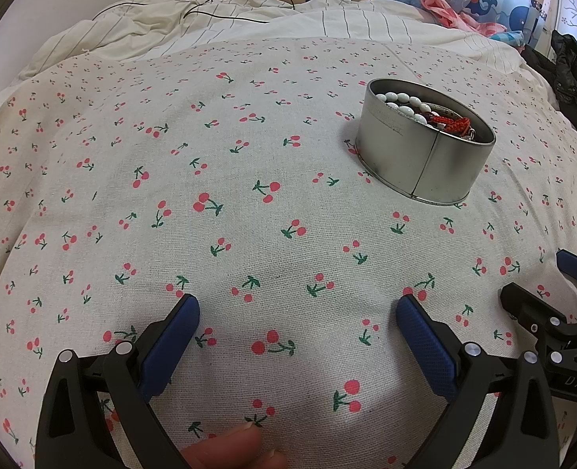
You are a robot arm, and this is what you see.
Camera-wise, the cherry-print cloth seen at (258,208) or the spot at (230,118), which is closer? cherry-print cloth seen at (258,208)
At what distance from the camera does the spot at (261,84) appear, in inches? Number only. 8.4
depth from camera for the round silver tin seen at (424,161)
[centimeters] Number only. 11.6
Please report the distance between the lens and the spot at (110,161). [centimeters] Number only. 15.2
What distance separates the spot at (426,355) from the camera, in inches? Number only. 2.7
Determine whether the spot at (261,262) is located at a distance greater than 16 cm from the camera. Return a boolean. false
